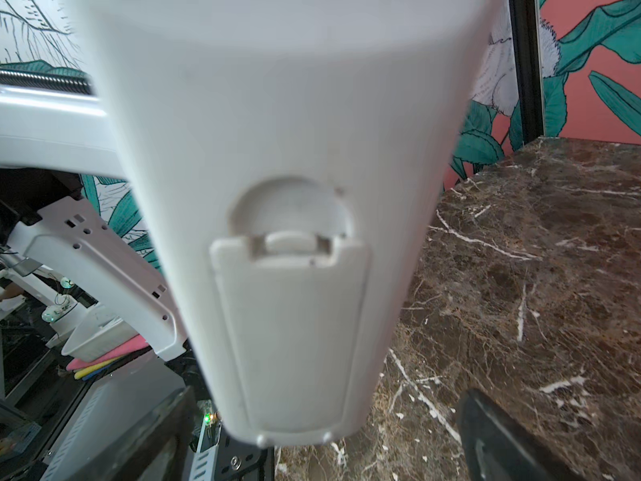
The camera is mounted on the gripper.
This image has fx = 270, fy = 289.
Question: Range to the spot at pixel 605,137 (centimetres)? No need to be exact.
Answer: 53 cm

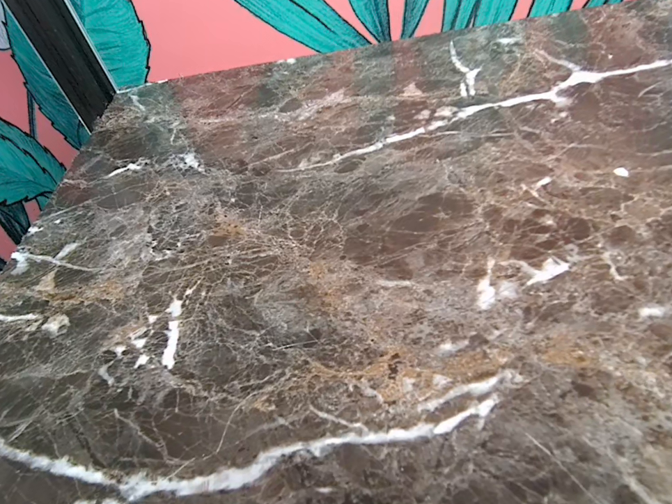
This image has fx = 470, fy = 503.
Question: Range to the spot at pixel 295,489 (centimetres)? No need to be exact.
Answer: 17 cm

